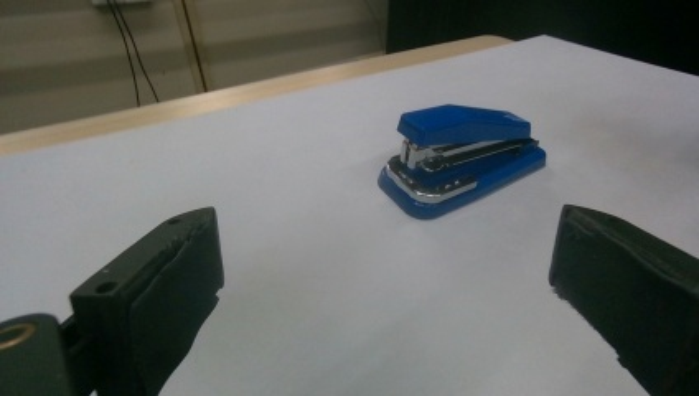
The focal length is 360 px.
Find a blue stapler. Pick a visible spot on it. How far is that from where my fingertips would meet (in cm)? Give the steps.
Where the fingertips would meet: pixel (380, 221), depth: about 11.4 cm
Blue stapler: pixel (469, 150), depth: about 25.2 cm
Ahead = object depth - fingertip depth = 25.2 - 11.4 = 13.8 cm
Right of the fingertips: about 7.4 cm
Down from the fingertips: about -4.1 cm
Straight-line distance = sqrt(ahead^2 + right^2 + down^2) = sqrt(13.8^2 + 7.4^2 + (-4.1)^2) = 16.2 cm
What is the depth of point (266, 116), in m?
0.345
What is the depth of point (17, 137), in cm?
35.5
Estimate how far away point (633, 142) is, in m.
0.315
